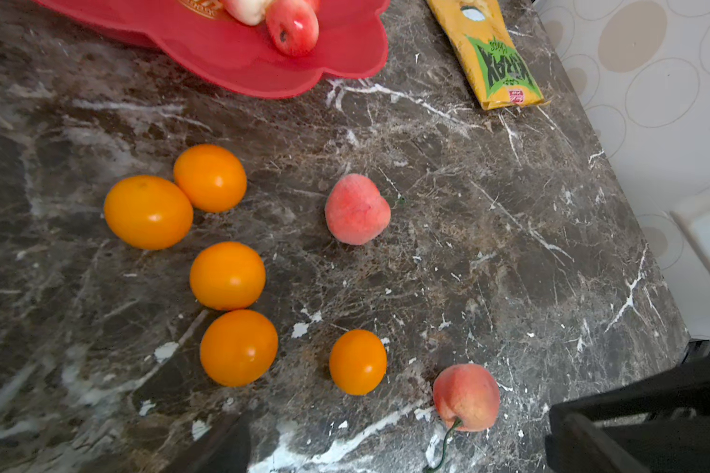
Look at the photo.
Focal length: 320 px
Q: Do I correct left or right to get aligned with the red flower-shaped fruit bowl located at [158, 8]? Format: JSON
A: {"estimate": "left"}
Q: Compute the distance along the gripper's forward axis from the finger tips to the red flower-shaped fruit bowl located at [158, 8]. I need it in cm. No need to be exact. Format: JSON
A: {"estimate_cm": 18}
